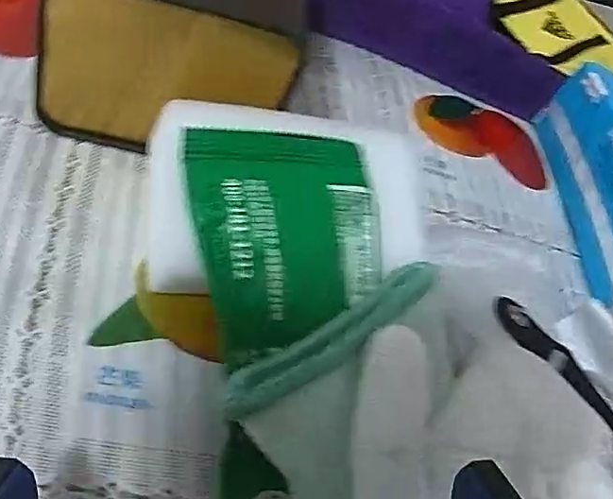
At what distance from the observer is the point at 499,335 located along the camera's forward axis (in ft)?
0.672

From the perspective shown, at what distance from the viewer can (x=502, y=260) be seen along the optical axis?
232mm

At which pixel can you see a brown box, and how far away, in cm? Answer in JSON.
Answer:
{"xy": [179, 12], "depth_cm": 15.1}

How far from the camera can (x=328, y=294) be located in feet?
0.485

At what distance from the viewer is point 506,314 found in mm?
213

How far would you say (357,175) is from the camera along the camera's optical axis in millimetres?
167

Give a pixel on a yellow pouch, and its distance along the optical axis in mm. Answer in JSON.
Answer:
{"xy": [557, 22], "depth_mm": 361}

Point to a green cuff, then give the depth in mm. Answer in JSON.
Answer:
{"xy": [313, 358], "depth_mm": 135}

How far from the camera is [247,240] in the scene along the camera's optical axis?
0.143 m

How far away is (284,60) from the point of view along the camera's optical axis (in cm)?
16.4

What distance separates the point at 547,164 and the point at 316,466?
9.19 inches

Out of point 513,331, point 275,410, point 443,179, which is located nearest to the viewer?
point 275,410

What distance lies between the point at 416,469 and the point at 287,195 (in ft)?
0.252

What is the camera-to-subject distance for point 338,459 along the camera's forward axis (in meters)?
0.132

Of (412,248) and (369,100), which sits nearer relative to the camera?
(412,248)

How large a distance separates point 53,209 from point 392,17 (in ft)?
0.630

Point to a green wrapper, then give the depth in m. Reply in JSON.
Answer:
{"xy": [283, 192], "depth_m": 0.152}

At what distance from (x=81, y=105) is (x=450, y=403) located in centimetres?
14.5

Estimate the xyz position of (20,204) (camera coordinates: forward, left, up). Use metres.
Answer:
(0.164, 0.088, 0.016)

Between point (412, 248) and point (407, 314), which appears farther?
point (412, 248)

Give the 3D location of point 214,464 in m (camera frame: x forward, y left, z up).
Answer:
(0.141, 0.023, -0.055)
